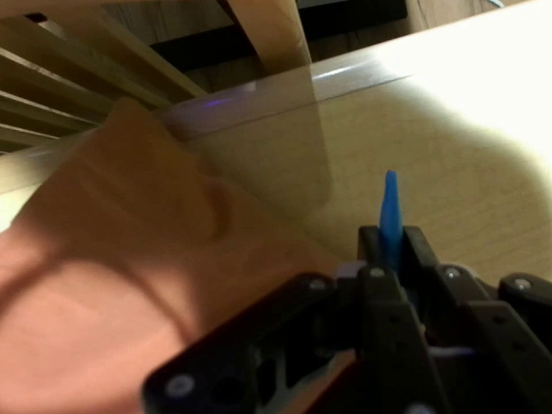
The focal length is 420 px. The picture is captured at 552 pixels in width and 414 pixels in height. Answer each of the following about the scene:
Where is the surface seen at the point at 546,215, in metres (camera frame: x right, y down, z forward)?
(0.168, 0.005, 0.249)

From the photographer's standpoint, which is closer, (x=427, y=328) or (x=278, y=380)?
(x=278, y=380)

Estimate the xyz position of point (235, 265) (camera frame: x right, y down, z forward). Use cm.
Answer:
(-2.3, 3.3, 24.1)

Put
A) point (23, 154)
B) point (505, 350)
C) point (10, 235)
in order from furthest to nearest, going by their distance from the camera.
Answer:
point (23, 154) > point (10, 235) > point (505, 350)

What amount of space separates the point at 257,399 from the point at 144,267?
16.6cm

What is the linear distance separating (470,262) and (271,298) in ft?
0.626

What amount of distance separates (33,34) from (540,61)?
0.305 metres

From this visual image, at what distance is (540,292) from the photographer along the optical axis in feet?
0.360

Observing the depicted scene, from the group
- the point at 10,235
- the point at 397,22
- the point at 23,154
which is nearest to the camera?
the point at 10,235

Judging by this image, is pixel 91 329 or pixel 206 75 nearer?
pixel 91 329

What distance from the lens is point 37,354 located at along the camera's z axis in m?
0.253

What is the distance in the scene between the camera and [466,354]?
0.093 meters

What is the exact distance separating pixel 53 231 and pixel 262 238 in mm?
112

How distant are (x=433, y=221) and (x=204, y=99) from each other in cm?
16.3

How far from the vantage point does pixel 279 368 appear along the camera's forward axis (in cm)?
10.5

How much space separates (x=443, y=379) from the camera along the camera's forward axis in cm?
8.5

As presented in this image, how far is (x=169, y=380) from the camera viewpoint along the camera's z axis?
0.285ft

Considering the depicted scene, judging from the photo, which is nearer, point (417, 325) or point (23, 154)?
point (417, 325)

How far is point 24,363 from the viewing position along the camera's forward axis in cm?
25.4

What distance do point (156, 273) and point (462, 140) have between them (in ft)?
0.643

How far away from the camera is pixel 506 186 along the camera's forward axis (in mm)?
250

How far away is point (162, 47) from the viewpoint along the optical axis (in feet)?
3.435

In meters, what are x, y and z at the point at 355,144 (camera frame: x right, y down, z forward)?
(0.050, -0.039, 0.259)
